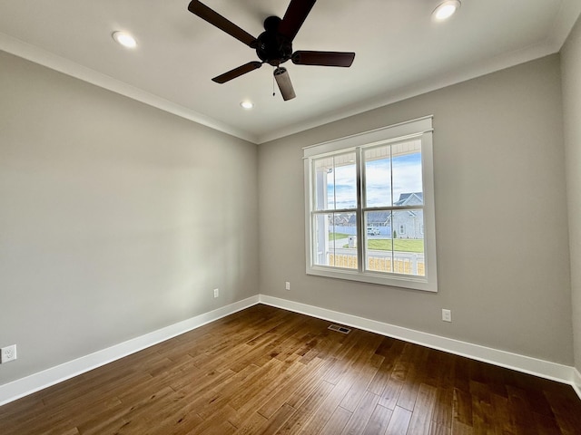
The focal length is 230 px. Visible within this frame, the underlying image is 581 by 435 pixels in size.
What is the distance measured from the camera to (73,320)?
213cm

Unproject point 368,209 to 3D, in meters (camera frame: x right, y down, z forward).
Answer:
(1.00, -0.10, 3.01)

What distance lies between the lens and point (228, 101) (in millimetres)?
2875

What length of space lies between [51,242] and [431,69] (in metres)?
3.91

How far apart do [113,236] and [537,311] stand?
4025 millimetres

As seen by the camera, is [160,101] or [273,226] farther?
[273,226]

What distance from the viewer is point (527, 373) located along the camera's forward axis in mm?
2025

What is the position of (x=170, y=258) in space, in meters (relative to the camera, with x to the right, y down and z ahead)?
(-1.47, 0.51, 2.86)

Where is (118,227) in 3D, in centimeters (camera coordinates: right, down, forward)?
(-179, 10, 244)

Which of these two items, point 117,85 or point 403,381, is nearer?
point 403,381

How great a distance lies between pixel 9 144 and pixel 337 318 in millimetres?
3731

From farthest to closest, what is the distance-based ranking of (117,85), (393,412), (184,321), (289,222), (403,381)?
(289,222) > (184,321) > (117,85) > (403,381) > (393,412)

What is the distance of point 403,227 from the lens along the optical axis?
2777 mm

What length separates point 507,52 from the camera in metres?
2.10

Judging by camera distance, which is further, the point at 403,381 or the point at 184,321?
the point at 184,321

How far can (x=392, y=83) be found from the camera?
2572 mm

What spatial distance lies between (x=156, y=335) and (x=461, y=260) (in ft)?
11.2

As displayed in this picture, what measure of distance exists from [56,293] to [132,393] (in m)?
1.10

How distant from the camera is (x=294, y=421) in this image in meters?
1.60

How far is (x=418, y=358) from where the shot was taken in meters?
2.31

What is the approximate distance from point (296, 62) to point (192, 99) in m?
1.69

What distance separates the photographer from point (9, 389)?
1817 millimetres

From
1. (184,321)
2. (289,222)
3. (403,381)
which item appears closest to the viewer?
(403,381)
